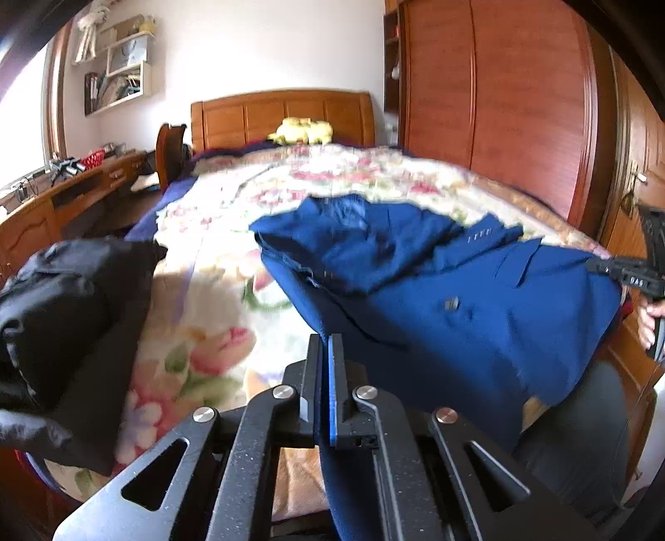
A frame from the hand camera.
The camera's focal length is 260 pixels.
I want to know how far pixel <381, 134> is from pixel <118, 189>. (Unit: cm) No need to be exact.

Looks like 209 cm.

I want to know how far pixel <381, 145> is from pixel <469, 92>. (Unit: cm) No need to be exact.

Looks like 108 cm.

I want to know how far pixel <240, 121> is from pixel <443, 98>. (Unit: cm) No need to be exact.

Looks like 139 cm.

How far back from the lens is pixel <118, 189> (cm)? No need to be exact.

I'd estimate 113 cm.

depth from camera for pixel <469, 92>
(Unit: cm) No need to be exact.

Maybe 93 cm.

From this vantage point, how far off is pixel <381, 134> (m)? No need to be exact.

1.96 m from the camera.

